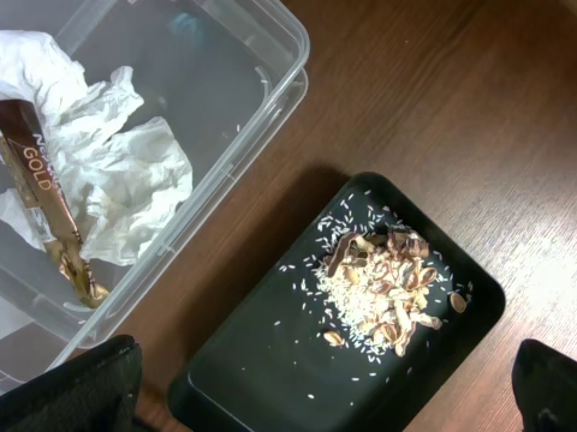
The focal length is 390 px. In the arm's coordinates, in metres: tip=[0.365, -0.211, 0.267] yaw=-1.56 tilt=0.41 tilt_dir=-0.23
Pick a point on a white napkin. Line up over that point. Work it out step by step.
White napkin: at (124, 172)
Spot straight below the gripper: (296, 244)
Offset right in the picture ≈ -0.144 m
Offset up in the picture ≈ 0.063 m
Picture right, in the arm's axes = (cos(yaw), sin(yaw)) = (cos(-1.56), sin(-1.56)) = (0.011, -1.000)
Picture up, in the arm's axes = (-sin(yaw), cos(yaw)) = (1.000, 0.011)
Move = offset right × picture right + offset up × picture up = -0.144 × (0.011, -1.000) + 0.063 × (1.000, 0.011) = (0.061, 0.145) m
New position = tip + move = (0.365, -0.211) + (0.061, 0.145) = (0.426, -0.066) m
Distance to move = √(0.061² + 0.145²) = 0.157 m
Lined up to begin with (within 0.02 m)? 0.157 ≥ 0.02, so no
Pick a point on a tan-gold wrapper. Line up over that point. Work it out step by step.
Tan-gold wrapper: at (11, 120)
Spot straight below the gripper: (296, 244)
Offset right in the picture ≈ -0.207 m
Offset up in the picture ≈ 0.095 m
Picture right, in the arm's axes = (cos(yaw), sin(yaw)) = (cos(-1.56), sin(-1.56)) = (0.011, -1.000)
Picture up, in the arm's axes = (-sin(yaw), cos(yaw)) = (1.000, 0.011)
Move = offset right × picture right + offset up × picture up = -0.207 × (0.011, -1.000) + 0.095 × (1.000, 0.011) = (0.093, 0.208) m
New position = tip + move = (0.365, -0.211) + (0.093, 0.208) = (0.458, -0.003) m
Distance to move = √(0.093² + 0.208²) = 0.228 m
Lined up to begin with (within 0.02 m)? 0.228 ≥ 0.02, so no
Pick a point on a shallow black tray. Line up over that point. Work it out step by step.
Shallow black tray: at (247, 382)
Spot straight below the gripper: (296, 244)
Offset right in the picture ≈ -0.045 m
Offset up in the picture ≈ -0.132 m
Picture right, in the arm's axes = (cos(yaw), sin(yaw)) = (cos(-1.56), sin(-1.56)) = (0.011, -1.000)
Picture up, in the arm's axes = (-sin(yaw), cos(yaw)) = (1.000, 0.011)
Move = offset right × picture right + offset up × picture up = -0.045 × (0.011, -1.000) + (-0.132) × (1.000, 0.011) = (-0.132, 0.044) m
New position = tip + move = (0.365, -0.211) + (-0.132, 0.044) = (0.233, -0.167) m
Distance to move = √((-0.132)² + 0.044²) = 0.139 m
Lined up to begin with (within 0.02 m)? 0.139 ≥ 0.02, so no
